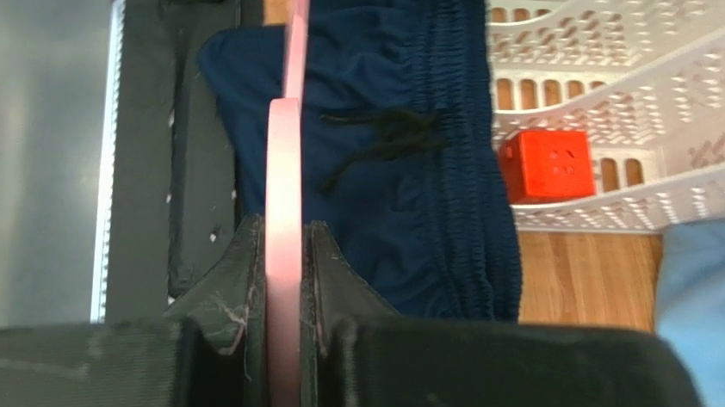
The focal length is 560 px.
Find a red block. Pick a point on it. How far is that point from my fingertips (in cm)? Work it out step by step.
Where the fingertips would meet: at (289, 233), depth ≈ 14.9 cm
Red block: at (545, 161), depth ≈ 46.8 cm
Ahead = object depth - fingertip depth = 46.8 - 14.9 = 31.9 cm
Right of the fingertips ≈ 21.6 cm
Down from the fingertips ≈ -2.4 cm
Total distance = √(ahead² + right² + down²) = √(31.9² + 21.6² + (-2.4)²) = 38.6 cm
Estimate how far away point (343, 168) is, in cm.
44.6
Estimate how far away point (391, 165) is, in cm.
42.8
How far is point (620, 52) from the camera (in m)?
0.518
